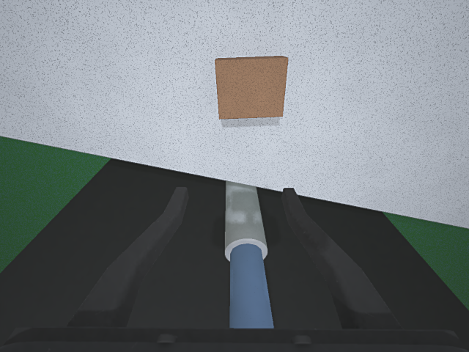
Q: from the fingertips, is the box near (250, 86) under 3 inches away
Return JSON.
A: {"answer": false}
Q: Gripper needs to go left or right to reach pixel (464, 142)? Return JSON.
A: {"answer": "right"}
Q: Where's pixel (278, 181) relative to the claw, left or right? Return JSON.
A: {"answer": "right"}
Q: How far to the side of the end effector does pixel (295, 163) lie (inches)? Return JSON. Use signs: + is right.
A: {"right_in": 3.9}
